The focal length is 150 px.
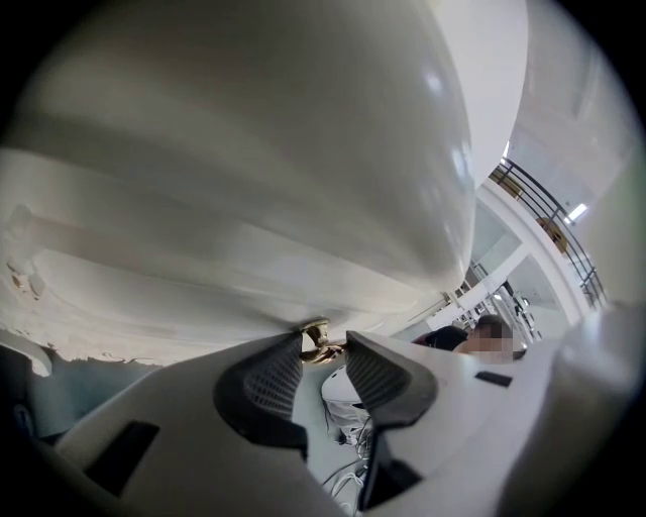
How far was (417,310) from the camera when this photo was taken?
696 millimetres

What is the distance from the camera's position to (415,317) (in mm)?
721

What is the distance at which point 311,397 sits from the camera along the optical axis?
2.023ft

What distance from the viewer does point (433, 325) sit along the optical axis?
2.491 metres
